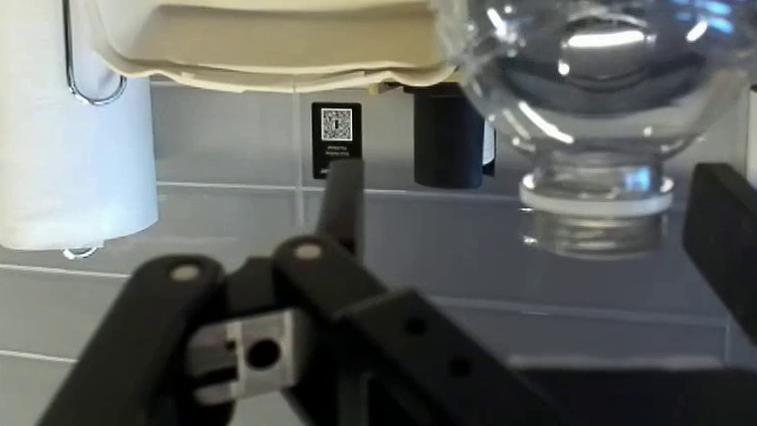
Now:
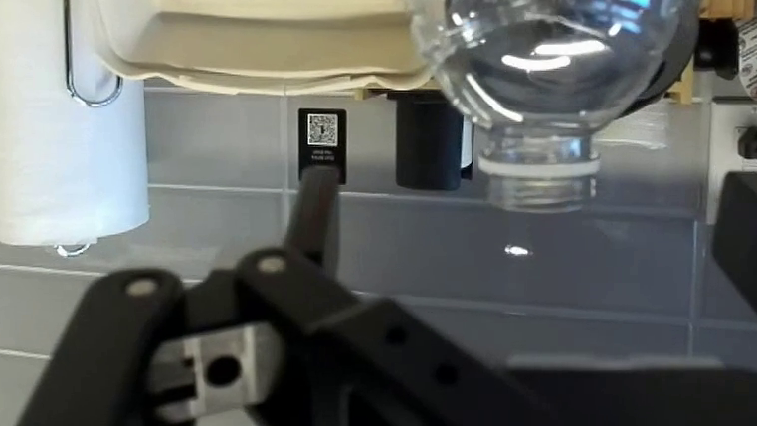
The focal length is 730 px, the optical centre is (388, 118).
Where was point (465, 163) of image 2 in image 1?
[487, 160]
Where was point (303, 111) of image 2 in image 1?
[316, 106]
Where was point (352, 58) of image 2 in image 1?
[366, 52]
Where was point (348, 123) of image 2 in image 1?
[363, 118]
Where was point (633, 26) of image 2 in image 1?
[723, 24]
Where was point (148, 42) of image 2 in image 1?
[149, 37]
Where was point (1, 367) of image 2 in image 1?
[13, 370]
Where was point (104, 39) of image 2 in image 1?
[102, 35]
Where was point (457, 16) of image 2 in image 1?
[492, 12]
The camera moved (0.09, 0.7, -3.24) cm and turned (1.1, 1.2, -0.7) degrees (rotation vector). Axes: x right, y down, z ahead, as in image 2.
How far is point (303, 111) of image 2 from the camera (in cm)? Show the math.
Same point in image 1: (316, 106)
Lens distortion: small
Corrected for the turn = (316, 106) rotated by (-1.1, -1.2, 0.7) degrees = (301, 119)
Shift in y = 119 - 111 = 8 px, too small to triangulate
Depth ≈ 72.6 cm
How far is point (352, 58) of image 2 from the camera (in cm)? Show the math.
Same point in image 1: (366, 52)
Lens distortion: small
Corrected for the turn = (366, 52) rotated by (-1.1, -1.2, 0.7) degrees = (351, 66)
Shift in y = 66 - 58 = 8 px, too small to triangulate
Depth ≈ 43.7 cm
